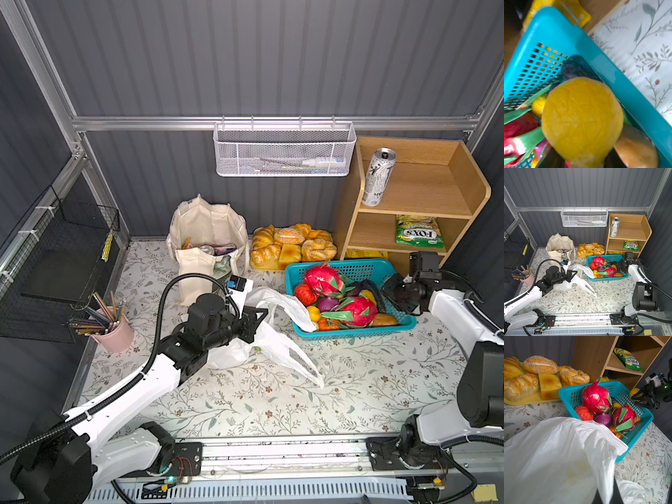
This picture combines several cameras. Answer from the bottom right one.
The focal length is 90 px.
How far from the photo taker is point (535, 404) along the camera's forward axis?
38.2cm

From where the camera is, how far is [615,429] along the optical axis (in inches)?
12.84

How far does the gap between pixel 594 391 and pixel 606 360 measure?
0.448ft

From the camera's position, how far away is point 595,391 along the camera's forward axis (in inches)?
11.91

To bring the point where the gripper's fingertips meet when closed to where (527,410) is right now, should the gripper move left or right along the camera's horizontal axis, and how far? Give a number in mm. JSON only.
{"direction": "left", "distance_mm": 213}

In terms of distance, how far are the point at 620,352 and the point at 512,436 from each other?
22.67 inches

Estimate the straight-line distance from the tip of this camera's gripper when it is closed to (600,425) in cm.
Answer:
9.2

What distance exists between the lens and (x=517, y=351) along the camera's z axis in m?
0.43

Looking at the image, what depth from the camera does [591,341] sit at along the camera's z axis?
39.3cm

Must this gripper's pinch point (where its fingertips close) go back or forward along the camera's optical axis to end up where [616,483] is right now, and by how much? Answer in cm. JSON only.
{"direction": "back", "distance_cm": 2.2}

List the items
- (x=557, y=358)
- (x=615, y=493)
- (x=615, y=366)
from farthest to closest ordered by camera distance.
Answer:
(x=557, y=358) → (x=615, y=366) → (x=615, y=493)

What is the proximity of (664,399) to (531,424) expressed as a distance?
0.46 metres

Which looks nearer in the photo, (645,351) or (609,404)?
(609,404)

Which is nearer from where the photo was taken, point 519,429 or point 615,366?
point 519,429

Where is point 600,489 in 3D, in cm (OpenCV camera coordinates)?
(1.0, 4.6, 6.7)

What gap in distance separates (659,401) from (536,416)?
44.1 cm

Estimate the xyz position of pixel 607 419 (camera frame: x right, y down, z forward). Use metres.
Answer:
(0.077, -0.001, 0.358)

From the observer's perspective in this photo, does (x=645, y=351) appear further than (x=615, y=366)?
Yes

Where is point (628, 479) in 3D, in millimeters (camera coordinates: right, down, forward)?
(141, 195, 306)

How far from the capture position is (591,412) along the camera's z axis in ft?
1.16

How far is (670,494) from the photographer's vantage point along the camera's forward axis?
30.7 cm

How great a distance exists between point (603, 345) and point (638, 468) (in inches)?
18.02

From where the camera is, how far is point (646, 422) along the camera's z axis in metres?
0.35

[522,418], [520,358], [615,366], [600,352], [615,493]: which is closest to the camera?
[615,493]

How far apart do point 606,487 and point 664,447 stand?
1.876 ft

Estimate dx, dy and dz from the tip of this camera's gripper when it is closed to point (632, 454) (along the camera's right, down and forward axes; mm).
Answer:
(169, 87, 277)

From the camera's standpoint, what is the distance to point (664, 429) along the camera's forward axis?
56.0 cm
